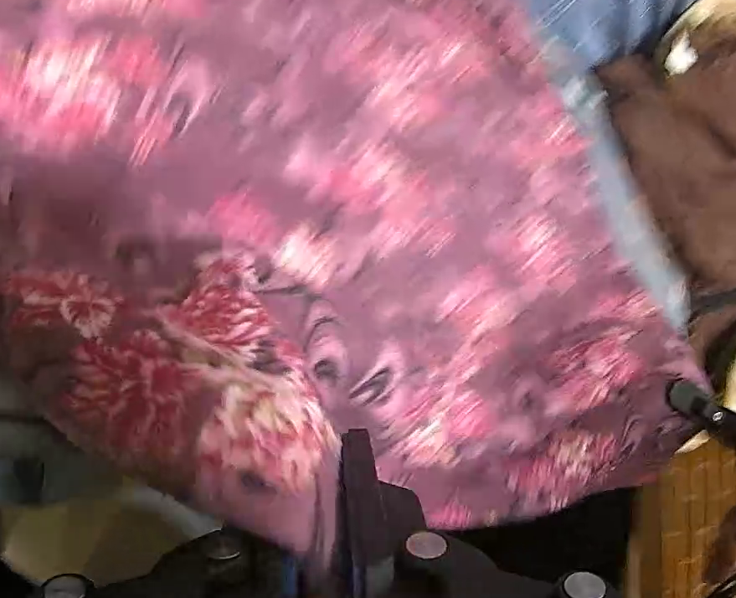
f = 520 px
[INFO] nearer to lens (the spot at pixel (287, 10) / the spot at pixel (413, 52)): spot at pixel (287, 10)
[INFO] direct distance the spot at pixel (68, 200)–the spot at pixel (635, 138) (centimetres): 65.4
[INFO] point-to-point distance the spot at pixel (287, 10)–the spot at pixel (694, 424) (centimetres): 32.1
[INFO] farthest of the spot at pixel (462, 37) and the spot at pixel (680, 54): spot at pixel (680, 54)
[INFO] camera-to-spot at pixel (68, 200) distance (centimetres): 12.2
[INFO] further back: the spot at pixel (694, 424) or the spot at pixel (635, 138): spot at pixel (635, 138)
